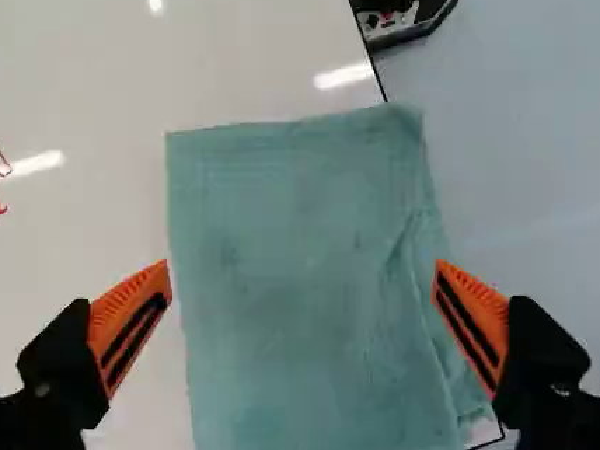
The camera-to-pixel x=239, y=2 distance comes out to 249 mm.
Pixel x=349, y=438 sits 232 mm from the camera.
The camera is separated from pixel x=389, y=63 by 1000 mm.
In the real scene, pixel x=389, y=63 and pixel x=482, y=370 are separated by 1050 mm, point to point.
